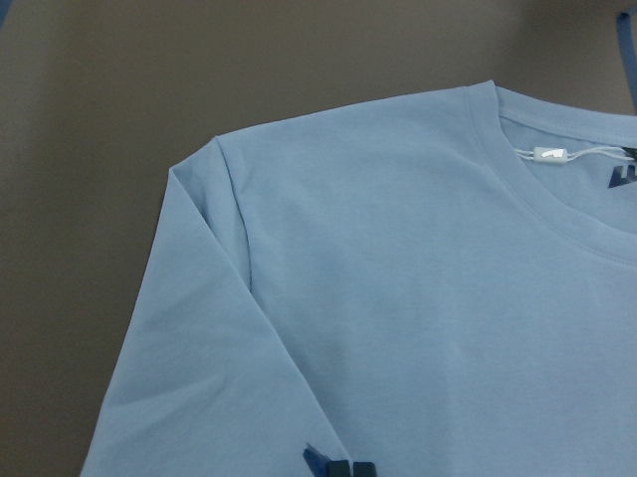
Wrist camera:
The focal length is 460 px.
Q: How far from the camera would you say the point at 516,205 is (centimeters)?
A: About 24.7 centimeters
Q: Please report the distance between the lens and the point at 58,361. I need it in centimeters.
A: About 20.8 centimeters
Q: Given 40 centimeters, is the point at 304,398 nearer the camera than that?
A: Yes
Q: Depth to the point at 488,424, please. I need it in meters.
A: About 0.203 meters
